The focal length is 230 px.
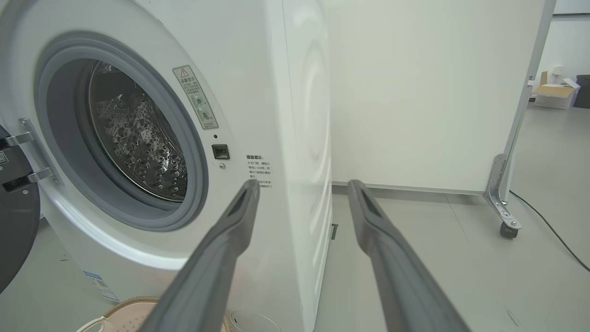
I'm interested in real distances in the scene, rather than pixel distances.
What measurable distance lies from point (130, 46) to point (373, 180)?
879 millimetres

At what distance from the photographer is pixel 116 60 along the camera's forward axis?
28.5 cm

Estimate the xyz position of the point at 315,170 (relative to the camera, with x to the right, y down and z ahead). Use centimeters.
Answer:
(4.5, -2.6, 47.3)

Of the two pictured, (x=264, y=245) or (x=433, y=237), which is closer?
(x=264, y=245)

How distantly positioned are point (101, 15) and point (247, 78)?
21.1 centimetres

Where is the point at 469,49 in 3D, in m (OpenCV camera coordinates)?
(0.540, -0.409, 0.667)

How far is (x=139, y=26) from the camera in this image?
259 mm

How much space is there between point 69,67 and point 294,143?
0.369 meters

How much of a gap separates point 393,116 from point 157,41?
0.769 meters

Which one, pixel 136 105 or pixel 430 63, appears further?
pixel 430 63

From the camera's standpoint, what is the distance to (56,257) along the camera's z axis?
2.741 ft

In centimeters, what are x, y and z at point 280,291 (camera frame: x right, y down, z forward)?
(-2.3, 19.2, 39.6)

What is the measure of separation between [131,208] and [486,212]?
3.753 feet

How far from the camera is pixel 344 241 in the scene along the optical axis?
79.9 centimetres

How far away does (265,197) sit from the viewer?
0.998ft

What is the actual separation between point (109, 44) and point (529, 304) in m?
0.987

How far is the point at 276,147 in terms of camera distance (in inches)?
10.58

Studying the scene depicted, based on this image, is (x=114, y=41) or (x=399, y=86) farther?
(x=399, y=86)

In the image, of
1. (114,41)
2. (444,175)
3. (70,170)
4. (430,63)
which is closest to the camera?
(114,41)

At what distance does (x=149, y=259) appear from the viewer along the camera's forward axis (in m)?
0.463

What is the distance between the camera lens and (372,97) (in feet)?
2.645

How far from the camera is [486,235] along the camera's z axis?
0.750 meters

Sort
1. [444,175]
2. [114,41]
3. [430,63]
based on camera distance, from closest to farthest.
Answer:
[114,41]
[430,63]
[444,175]
